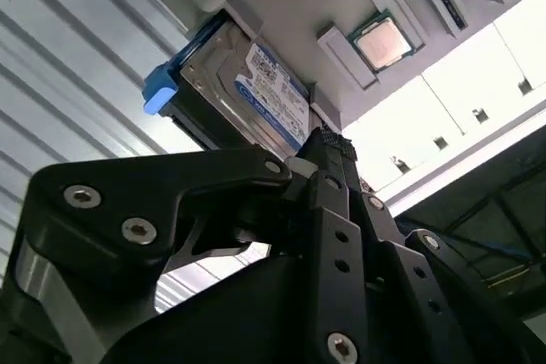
> A gripper starting at the camera moves straight at a fixed speed. Which of the blue bracket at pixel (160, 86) or the processor chip at pixel (382, 44) takes less time to reach?
the blue bracket
> Pulling a string tight with the processor chip at pixel (382, 44) as the anchor and the blue bracket as the far end, which way does it stretch in the image, left or right?
left
> From the camera's view, does putting your hand on the left side of the blue bracket and pushing move the blue bracket toward the processor chip at pixel (382, 44)?
yes
